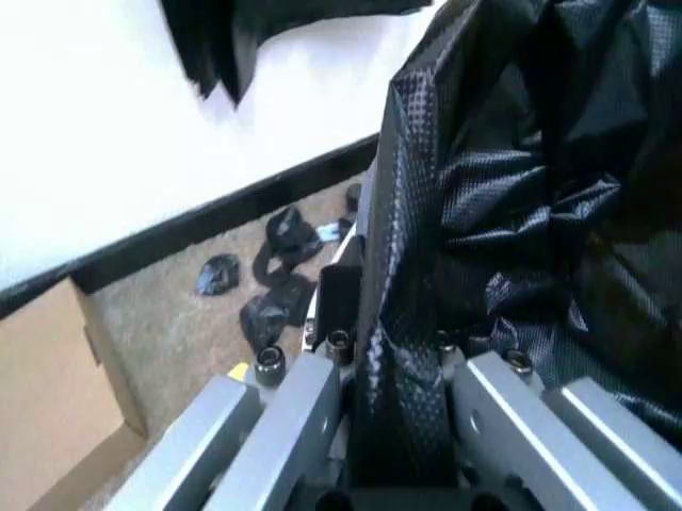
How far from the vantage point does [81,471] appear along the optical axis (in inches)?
13.93

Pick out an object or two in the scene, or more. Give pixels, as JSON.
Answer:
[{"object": "black film", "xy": [481, 202]}]

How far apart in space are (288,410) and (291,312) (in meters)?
0.415

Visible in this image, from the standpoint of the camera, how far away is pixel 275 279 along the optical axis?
20.02 inches

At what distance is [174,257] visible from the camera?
1.732 feet

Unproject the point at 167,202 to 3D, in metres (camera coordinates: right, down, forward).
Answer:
(-0.246, -0.059, 0.494)

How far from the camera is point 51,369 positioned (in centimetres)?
38.9

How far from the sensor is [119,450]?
37.7cm

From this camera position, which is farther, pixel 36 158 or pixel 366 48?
pixel 366 48

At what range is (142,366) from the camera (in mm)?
447

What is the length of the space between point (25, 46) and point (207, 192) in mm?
232

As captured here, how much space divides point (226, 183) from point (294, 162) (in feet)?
0.363

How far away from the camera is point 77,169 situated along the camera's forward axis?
15.96 inches

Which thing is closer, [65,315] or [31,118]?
[31,118]

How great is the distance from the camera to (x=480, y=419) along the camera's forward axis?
0.081 metres

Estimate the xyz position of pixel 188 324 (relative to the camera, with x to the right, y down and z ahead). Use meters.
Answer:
(-0.208, 0.069, 0.475)

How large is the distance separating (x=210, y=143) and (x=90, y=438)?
0.295 metres

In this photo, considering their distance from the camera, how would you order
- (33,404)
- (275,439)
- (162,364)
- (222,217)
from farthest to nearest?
1. (222,217)
2. (162,364)
3. (33,404)
4. (275,439)
